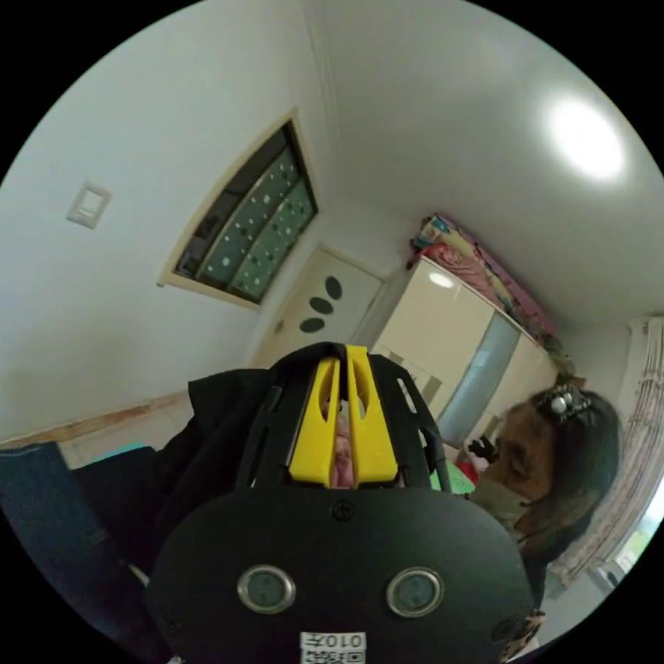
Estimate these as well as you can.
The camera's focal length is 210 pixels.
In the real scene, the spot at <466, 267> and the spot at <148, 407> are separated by three hundred fifty-nine centimetres, point to point.
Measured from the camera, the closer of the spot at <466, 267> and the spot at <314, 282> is the spot at <466, 267>.
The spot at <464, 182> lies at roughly one hundred fifty-five centimetres from the camera.
